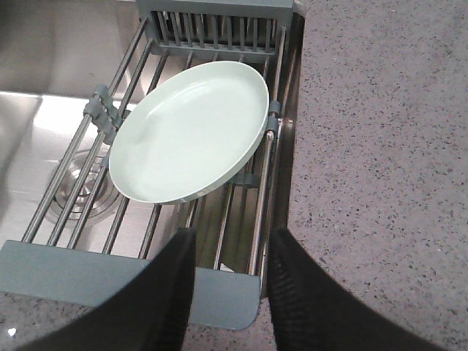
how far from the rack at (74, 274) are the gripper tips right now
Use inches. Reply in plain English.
Distance from the claw tips to the rack at (74, 274) is estimated at 6.8 inches.
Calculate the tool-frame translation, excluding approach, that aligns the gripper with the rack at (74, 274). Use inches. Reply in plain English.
The alignment correction needed for the rack at (74, 274) in the tool frame is 4.2 inches to the left and 3.5 inches down.
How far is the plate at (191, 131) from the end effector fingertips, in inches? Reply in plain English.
Right now, the plate at (191, 131) is 10.7 inches from the gripper tips.
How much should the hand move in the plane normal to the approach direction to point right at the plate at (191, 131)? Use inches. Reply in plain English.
Aligning the claw with the plate at (191, 131) in the gripper's frame takes 1.6 inches to the left and 1.4 inches down.
